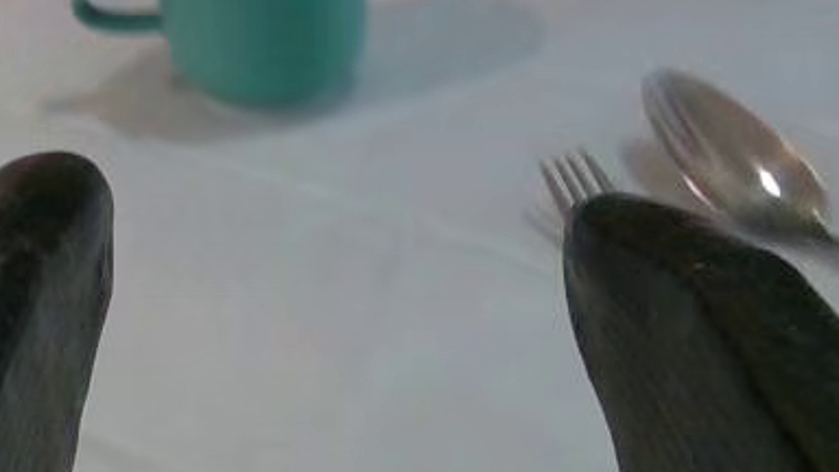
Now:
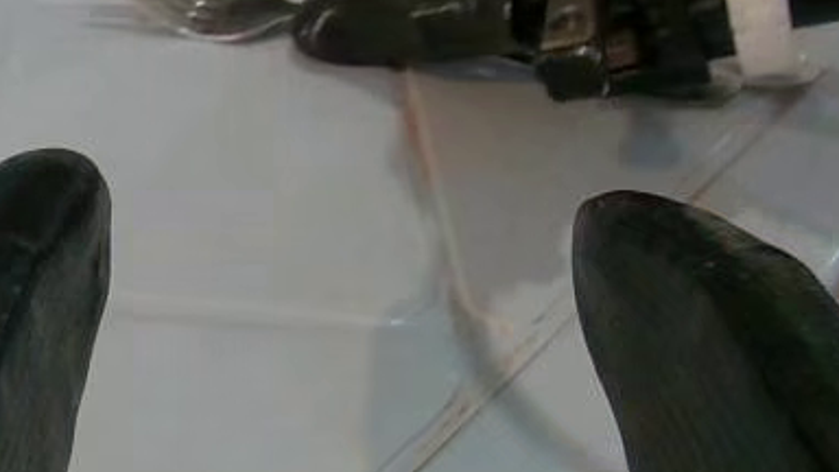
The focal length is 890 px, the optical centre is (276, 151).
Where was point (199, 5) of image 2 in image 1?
hidden
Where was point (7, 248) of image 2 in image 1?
on the gripper
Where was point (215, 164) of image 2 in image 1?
out of view
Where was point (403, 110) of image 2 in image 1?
out of view
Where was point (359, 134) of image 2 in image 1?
out of view
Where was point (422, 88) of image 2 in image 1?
out of view
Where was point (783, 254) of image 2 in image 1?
on the gripper
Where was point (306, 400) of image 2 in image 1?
out of view
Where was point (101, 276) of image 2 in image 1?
on the gripper
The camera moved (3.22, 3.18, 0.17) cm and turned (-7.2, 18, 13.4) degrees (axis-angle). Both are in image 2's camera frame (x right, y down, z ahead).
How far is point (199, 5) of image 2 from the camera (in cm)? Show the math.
Match in image 1: hidden, so can't triangulate
Depth by eye ≈ 25.2 cm
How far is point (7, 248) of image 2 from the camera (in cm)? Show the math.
Match in image 1: it moves with the camera, so can't triangulate
Depth by eye ≈ 7.5 cm
